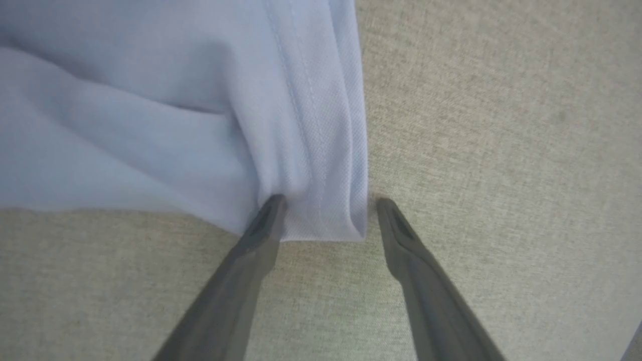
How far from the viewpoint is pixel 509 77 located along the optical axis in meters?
0.104

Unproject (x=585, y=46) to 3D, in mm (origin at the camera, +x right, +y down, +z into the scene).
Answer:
(121, -61, 107)

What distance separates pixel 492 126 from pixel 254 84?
10.1 cm

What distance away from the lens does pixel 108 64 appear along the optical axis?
73 millimetres

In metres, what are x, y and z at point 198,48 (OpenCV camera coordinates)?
(-0.039, -0.041, 0.077)

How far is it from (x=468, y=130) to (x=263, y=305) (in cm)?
11.6

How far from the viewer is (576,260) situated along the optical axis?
0.445ft

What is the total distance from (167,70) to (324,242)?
0.084 meters

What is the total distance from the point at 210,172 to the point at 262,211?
0.077ft

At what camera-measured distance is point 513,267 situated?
12.3 cm

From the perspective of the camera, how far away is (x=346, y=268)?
0.108 meters

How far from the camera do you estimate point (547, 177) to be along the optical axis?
11.6cm

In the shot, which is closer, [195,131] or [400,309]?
[195,131]

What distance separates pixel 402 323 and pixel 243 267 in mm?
89

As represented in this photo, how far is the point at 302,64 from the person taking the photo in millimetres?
84

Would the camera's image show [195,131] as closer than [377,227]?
Yes

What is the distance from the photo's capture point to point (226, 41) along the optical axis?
0.077m

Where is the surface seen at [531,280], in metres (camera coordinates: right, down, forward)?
(0.113, 0.054, 0.129)

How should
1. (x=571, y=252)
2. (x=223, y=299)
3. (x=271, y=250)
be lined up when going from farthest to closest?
(x=571, y=252) → (x=271, y=250) → (x=223, y=299)

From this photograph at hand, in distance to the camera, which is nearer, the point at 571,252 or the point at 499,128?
the point at 499,128

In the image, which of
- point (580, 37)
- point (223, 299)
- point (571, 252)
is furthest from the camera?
point (571, 252)

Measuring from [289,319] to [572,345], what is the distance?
19.9 cm

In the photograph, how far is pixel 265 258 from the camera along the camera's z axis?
0.079m
